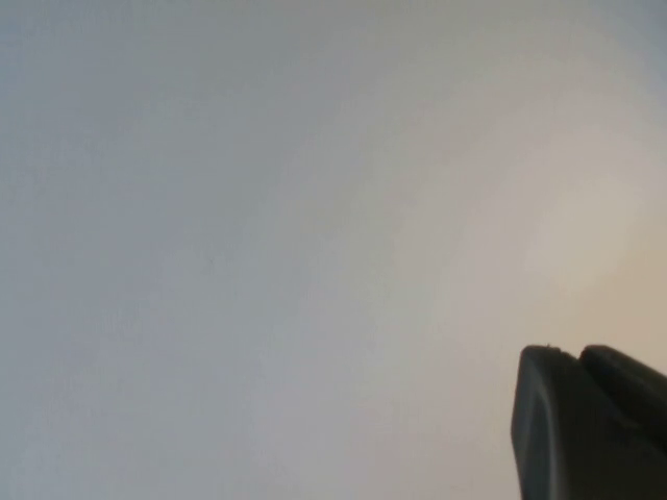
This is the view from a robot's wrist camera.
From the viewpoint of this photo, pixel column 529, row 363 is 4.1 inches away.
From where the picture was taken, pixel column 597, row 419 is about 3.2 inches away.
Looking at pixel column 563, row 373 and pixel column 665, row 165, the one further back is pixel column 665, row 165.
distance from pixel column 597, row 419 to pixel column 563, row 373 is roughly 0.6 inches
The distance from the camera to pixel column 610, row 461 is 2.7 inches.
